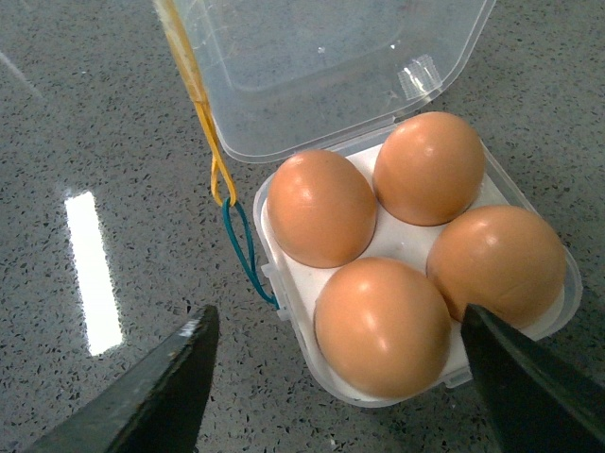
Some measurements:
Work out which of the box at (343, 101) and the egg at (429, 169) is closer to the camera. The egg
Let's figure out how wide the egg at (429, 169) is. 41 mm
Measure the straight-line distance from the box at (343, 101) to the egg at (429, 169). 65 mm
